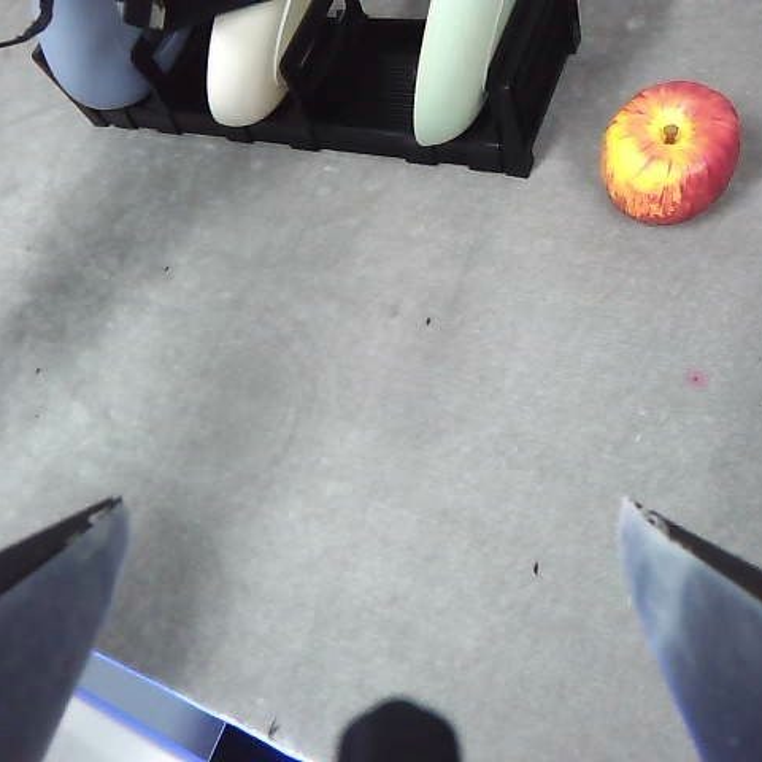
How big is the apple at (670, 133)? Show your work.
Physical size ≈ 7.5 cm
Edge pixels: (670, 81), (670, 224)
Apparent size = 224 − 81 = 143 px
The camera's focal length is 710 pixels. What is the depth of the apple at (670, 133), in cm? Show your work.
Distance from the camera = focal length × physical size / apparent size = 710 × 7.5 / 143 = 37.2 cm
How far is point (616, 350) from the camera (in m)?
0.404
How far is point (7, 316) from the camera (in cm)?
56.9
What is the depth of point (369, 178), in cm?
51.2
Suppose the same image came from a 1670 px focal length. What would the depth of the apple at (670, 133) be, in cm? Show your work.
Distance from the camera = focal length × physical size / apparent size = 1670 × 7.5 / 143 = 87.6 cm
